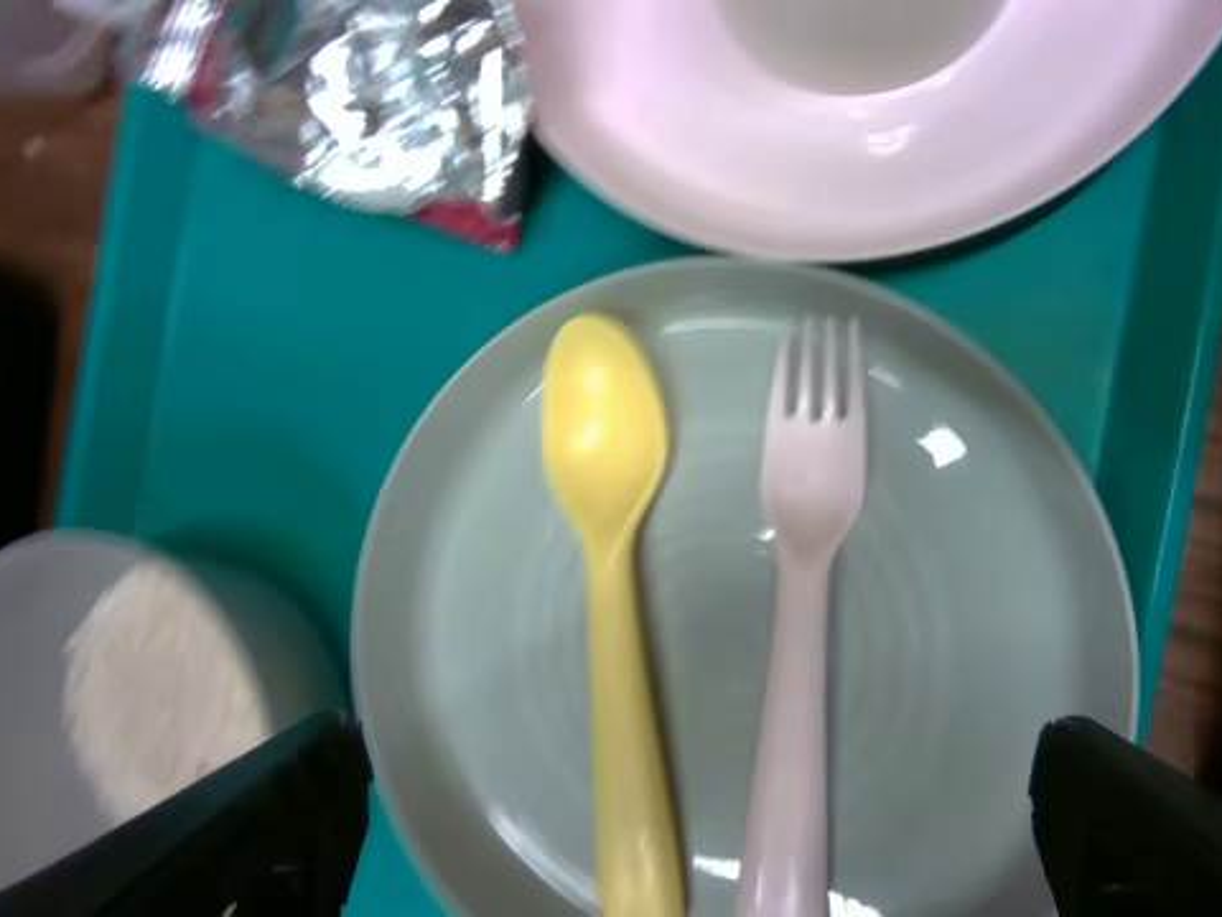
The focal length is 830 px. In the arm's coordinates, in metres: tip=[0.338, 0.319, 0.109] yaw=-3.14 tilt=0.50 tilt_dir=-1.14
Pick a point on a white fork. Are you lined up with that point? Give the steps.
White fork: at (815, 449)
Going straight down, the gripper lands at: (801, 603)
Offset right in the picture ≈ 0.003 m
Offset up in the picture ≈ 0.039 m
Picture right, in the arm's axes = (cos(yaw), sin(yaw)) = (cos(-3.14), sin(-3.14)) = (-1.000, -0.002)
Picture up, in the arm's axes = (-sin(yaw), cos(yaw)) = (0.002, -1.000)
Move = offset right * picture right + offset up * picture up = 0.003 * (-1.000, -0.002) + 0.039 * (0.002, -1.000) = (-0.003, -0.039) m
Target = tip + move = (0.338, 0.319) + (-0.003, -0.039) = (0.335, 0.280) m
Distance to move = sqrt((-0.003)^2 + (-0.039)^2) = 0.039 m
Lined up (within 0.02 m)? 0.039 >= 0.02, so no
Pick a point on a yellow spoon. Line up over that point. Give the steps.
Yellow spoon: at (599, 390)
Going straight down, the gripper lands at: (801, 603)
Offset right in the picture ≈ -0.049 m
Offset up in the picture ≈ 0.053 m
Picture right, in the arm's axes = (cos(yaw), sin(yaw)) = (cos(-3.14), sin(-3.14)) = (-1.000, -0.002)
Picture up, in the arm's axes = (-sin(yaw), cos(yaw)) = (0.002, -1.000)
Move = offset right * picture right + offset up * picture up = -0.049 * (-1.000, -0.002) + 0.053 * (0.002, -1.000) = (0.049, -0.053) m
Target = tip + move = (0.338, 0.319) + (0.049, -0.053) = (0.387, 0.266) m
Distance to move = sqrt(0.049^2 + (-0.053)^2) = 0.072 m
Already lined up (within 0.02 m)? 0.072 >= 0.02, so no
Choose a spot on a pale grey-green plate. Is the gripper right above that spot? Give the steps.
Pale grey-green plate: at (986, 625)
Going straight down, the gripper lands at: (801, 603)
Offset right in the picture ≈ 0.044 m
Offset up in the picture ≈ -0.002 m
Picture right, in the arm's axes = (cos(yaw), sin(yaw)) = (cos(-3.14), sin(-3.14)) = (-1.000, -0.002)
Picture up, in the arm's axes = (-sin(yaw), cos(yaw)) = (0.002, -1.000)
Move = offset right * picture right + offset up * picture up = 0.044 * (-1.000, -0.002) + (-0.002) * (0.002, -1.000) = (-0.044, 0.002) m
Target = tip + move = (0.338, 0.319) + (-0.044, 0.002) = (0.294, 0.321) m
Distance to move = sqrt((-0.044)^2 + 0.002^2) = 0.044 m
Lined up (within 0.02 m)? 0.044 >= 0.02, so no
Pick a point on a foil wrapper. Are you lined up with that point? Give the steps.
Foil wrapper: at (367, 92)
Going straight down, the gripper lands at: (801, 603)
Offset right in the picture ≈ -0.104 m
Offset up in the picture ≈ 0.126 m
Picture right, in the arm's axes = (cos(yaw), sin(yaw)) = (cos(-3.14), sin(-3.14)) = (-1.000, -0.002)
Picture up, in the arm's axes = (-sin(yaw), cos(yaw)) = (0.002, -1.000)
Move = offset right * picture right + offset up * picture up = -0.104 * (-1.000, -0.002) + 0.126 * (0.002, -1.000) = (0.104, -0.126) m
Target = tip + move = (0.338, 0.319) + (0.104, -0.126) = (0.442, 0.193) m
Distance to move = sqrt(0.104^2 + (-0.126)^2) = 0.163 m
Lined up (within 0.02 m)? 0.163 >= 0.02, so no
